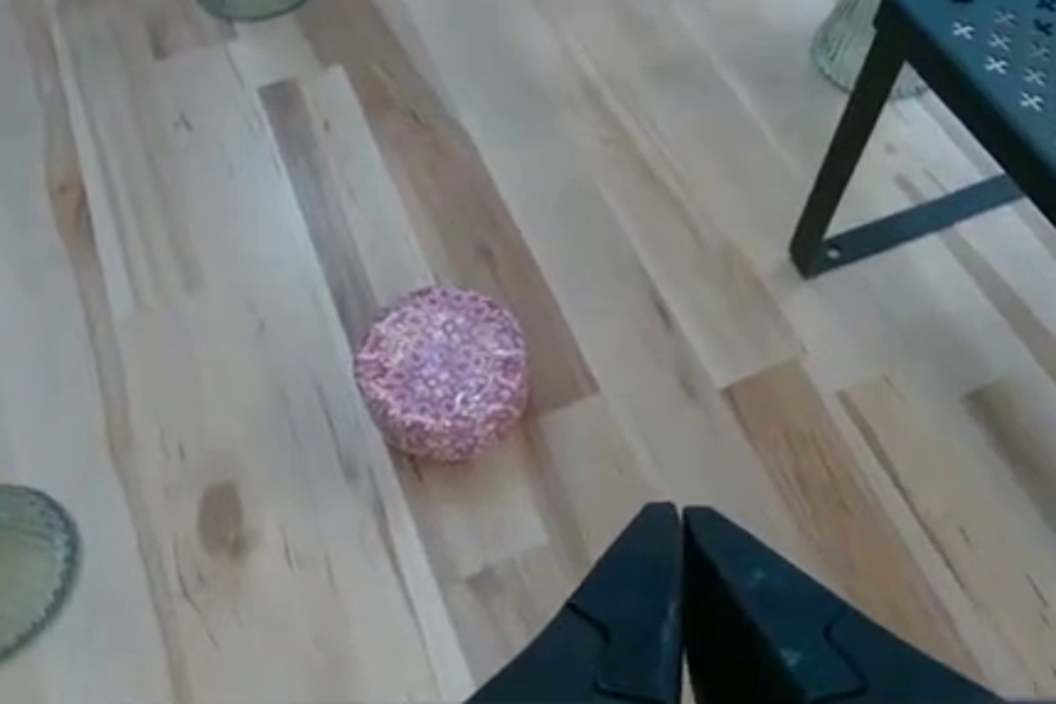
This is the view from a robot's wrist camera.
Question: Tell me the width of the mauve patterned holder at (444, 358) in the real world. Use mm. Answer in a sentence.
Answer: To fit around the mauve patterned holder at (444, 358), the fingers should spread 61 mm.

Question: depth from camera for the mauve patterned holder at (444, 358)
Use mm. Answer in a sentence.
Answer: Seen from the camera, the mauve patterned holder at (444, 358) lies at a depth of 291 mm.

